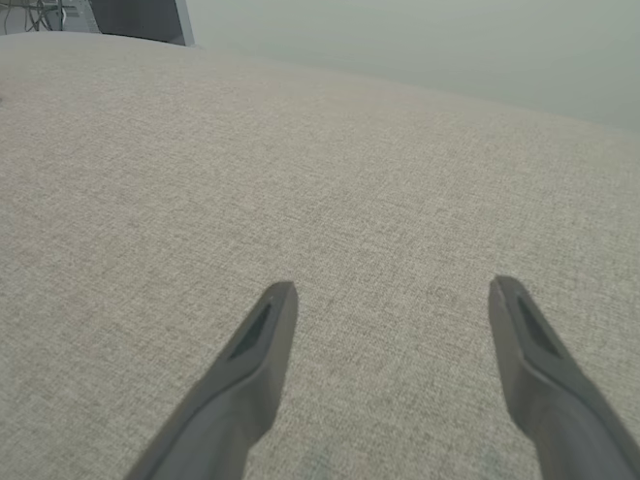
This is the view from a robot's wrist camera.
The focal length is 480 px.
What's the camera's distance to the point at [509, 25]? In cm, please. 54.9 cm
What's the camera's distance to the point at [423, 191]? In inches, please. 9.1 in
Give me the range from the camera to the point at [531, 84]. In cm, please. 57.8 cm
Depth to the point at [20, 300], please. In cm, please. 19.8 cm
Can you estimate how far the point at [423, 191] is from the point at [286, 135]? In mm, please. 99 mm
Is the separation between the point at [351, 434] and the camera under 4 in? no
